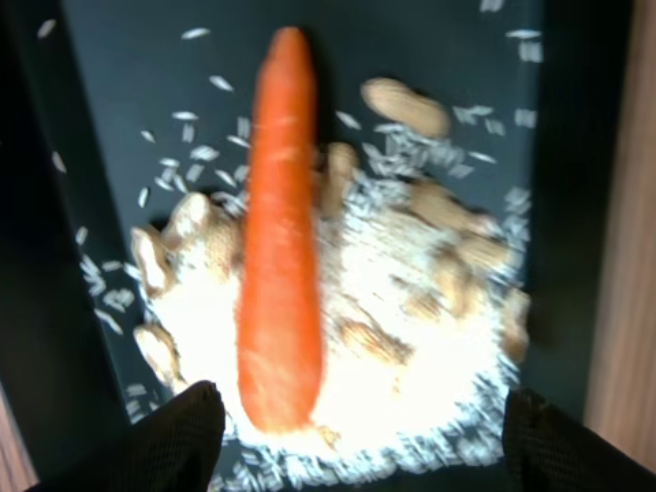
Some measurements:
Along the viewing direction, how far away is point (354, 156)? Report lengths in millimetres. ~154 mm
Estimate how far from the lens point (144, 194) is. Report lengths in millimetres. ~159 mm
depth of point (75, 157)
Report lengths in millimetres. ~156 mm
Distance of point (75, 157) relative to point (354, 156)? Report lengths in millimetres. ~94 mm
Where along the depth axis is point (168, 364), counting from the camera? Report lengths in millimetres. ~178 mm
Depth of point (515, 84) from the viewer? Report lengths in millimetres. ~149 mm
